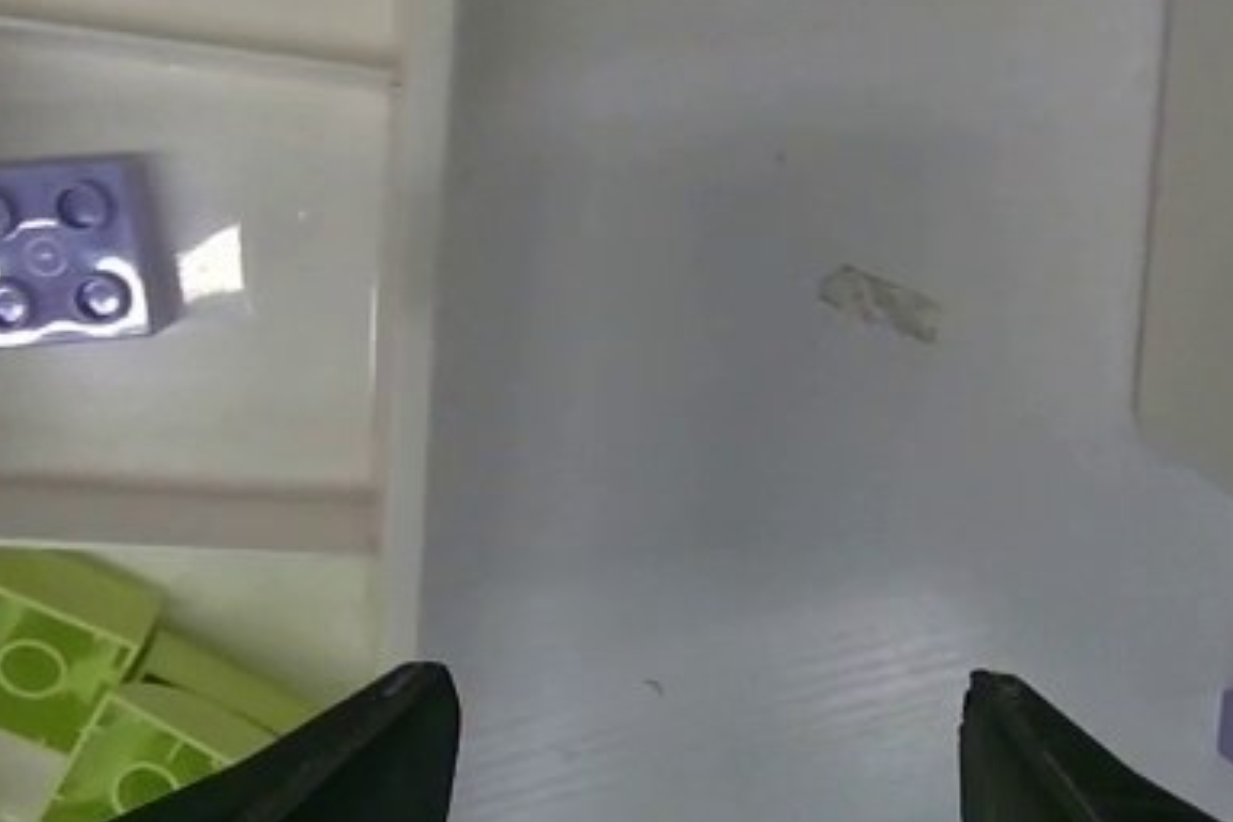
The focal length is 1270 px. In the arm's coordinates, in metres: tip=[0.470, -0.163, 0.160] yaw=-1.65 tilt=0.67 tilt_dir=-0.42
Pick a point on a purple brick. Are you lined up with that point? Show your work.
Purple brick: at (59, 252)
Going straight down, the gripper lands at: (548, 475)
Offset right in the image: about -0.089 m
Offset up in the image: about 0.049 m
Image right, in the arm's axes = (cos(yaw), sin(yaw)) = (cos(-1.65), sin(-1.65)) = (-0.079, -0.997)
Image up, in the arm's axes = (-sin(yaw), cos(yaw)) = (0.997, -0.079)
Move = offset right * image right + offset up * image up = -0.089 * (-0.079, -0.997) + 0.049 * (0.997, -0.079) = (0.056, 0.085) m
New position = tip + move = (0.470, -0.163) + (0.056, 0.085) = (0.526, -0.078) m
Length of the move = sqrt(0.056^2 + 0.085^2) = 0.102 m
Lined up (within 0.02 m)? 0.102 >= 0.02, so no
